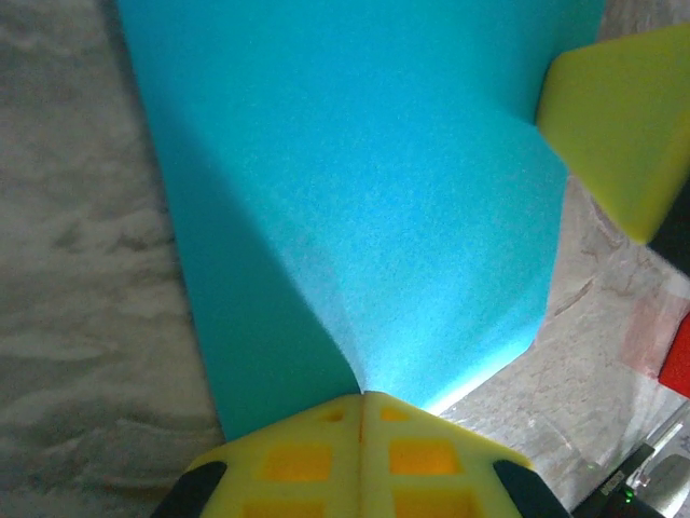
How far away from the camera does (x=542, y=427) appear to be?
18.5 centimetres

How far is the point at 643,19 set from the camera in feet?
0.340

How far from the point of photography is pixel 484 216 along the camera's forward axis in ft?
0.307

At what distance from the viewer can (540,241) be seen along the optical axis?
11.4 centimetres

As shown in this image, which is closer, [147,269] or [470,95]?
[147,269]

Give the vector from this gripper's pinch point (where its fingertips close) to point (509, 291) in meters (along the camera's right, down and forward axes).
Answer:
(0.042, -0.026, 0.021)

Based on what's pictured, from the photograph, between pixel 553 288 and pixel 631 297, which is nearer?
pixel 553 288

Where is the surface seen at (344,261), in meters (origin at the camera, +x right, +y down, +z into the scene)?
(-0.001, 0.000, 0.073)

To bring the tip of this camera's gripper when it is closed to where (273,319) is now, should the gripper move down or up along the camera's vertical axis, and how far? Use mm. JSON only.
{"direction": "up", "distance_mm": 25}

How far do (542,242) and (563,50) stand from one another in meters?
0.048

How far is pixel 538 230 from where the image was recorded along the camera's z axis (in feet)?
0.365

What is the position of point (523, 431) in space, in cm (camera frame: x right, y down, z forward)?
(7.0, 6.9, 16.9)

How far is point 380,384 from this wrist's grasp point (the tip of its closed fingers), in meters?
0.009

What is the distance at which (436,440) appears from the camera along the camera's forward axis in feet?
0.229

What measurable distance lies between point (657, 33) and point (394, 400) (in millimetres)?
77

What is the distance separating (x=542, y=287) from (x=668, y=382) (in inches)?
10.57

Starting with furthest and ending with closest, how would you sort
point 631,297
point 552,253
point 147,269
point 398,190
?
1. point 631,297
2. point 552,253
3. point 398,190
4. point 147,269

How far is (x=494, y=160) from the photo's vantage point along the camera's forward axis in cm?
8.8

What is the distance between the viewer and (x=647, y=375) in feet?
0.947

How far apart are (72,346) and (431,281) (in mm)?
65

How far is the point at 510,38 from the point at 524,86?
1.1cm

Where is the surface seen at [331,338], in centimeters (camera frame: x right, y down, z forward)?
(-0.3, 1.4, 7.8)

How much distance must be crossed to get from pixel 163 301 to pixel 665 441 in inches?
23.97

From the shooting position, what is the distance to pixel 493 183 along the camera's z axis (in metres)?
0.091

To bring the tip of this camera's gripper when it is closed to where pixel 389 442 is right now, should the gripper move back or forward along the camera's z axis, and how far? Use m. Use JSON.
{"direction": "back", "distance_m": 0.024}

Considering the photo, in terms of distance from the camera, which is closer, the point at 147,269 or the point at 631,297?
the point at 147,269

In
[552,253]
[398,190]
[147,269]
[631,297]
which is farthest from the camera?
[631,297]
